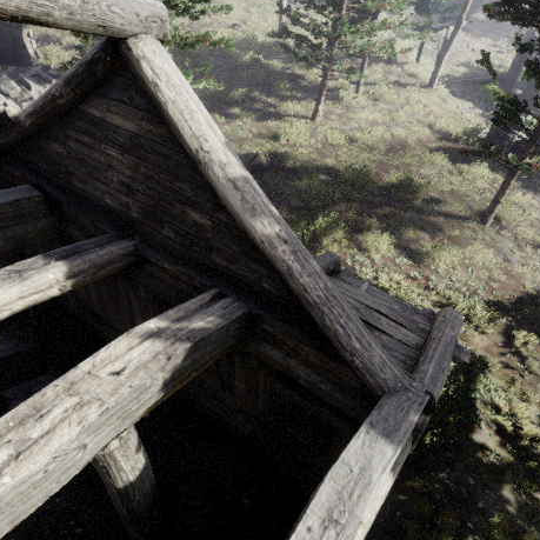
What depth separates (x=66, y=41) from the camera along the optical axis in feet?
83.7

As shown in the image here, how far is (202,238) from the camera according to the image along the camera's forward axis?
4.97m

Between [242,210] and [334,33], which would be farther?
[334,33]

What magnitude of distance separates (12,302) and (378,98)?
25.2 m

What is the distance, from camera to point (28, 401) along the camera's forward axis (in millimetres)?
3212

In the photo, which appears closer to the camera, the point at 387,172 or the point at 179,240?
the point at 179,240

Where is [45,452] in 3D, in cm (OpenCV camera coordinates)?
(-179, 146, 289)

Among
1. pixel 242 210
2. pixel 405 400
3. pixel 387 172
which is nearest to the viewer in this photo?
pixel 405 400

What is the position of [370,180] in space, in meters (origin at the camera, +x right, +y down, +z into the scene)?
(4.26, -3.73, 16.47)

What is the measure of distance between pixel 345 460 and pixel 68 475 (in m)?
2.40

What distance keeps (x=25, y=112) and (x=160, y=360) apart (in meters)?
4.74

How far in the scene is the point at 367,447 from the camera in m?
3.26

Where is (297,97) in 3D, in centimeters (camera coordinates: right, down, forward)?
(158, -1000, 2314)

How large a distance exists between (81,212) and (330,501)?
5537 millimetres

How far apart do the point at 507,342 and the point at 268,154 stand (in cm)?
1197

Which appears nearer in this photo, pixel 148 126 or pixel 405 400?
pixel 405 400

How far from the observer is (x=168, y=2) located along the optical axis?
12.4m

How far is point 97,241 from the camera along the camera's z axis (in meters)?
5.51

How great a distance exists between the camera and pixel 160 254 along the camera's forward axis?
17.9 feet

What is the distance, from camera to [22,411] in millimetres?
3138

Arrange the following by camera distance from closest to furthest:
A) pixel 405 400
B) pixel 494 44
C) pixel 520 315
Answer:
pixel 405 400, pixel 520 315, pixel 494 44

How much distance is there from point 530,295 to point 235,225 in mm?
11796

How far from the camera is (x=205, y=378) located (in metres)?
6.52
